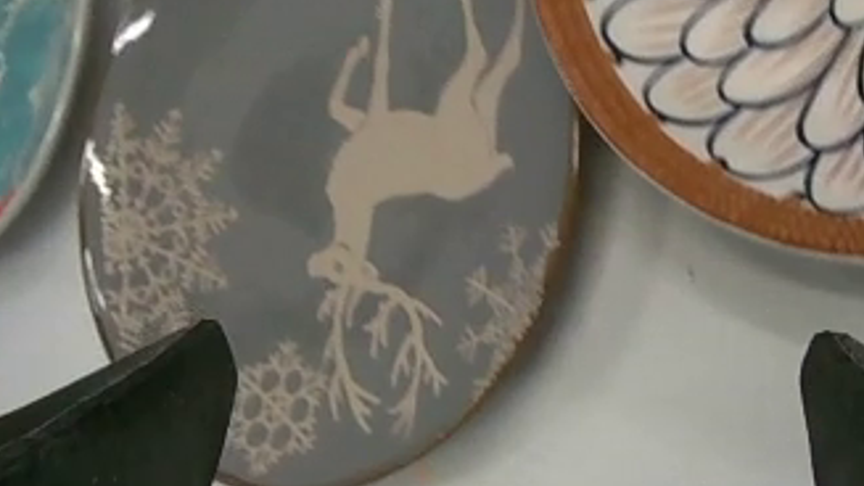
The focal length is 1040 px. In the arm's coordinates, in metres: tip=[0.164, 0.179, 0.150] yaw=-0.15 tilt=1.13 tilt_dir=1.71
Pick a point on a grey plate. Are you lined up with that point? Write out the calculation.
Grey plate: pixel (331, 154)
Where the gripper would land if it went straight down: (804, 381)
Error right in the image ~ -0.156 m
Error up in the image ~ 0.077 m
Image right, in the arm's axes = (cos(yaw), sin(yaw)) = (cos(-0.15), sin(-0.15)) = (0.989, -0.149)
Image up, in the arm's axes = (-sin(yaw), cos(yaw)) = (0.149, 0.989)
Move = error right * image right + error up * image up = -0.156 * (0.989, -0.149) + 0.077 * (0.149, 0.989) = (-0.143, 0.099) m
New position = tip + move = (0.164, 0.179) + (-0.143, 0.099) = (0.021, 0.278) m
Length of the move = sqrt((-0.143)**2 + 0.099**2) = 0.174 m
Lined up (within 0.02 m)? 0.174 >= 0.02, so no
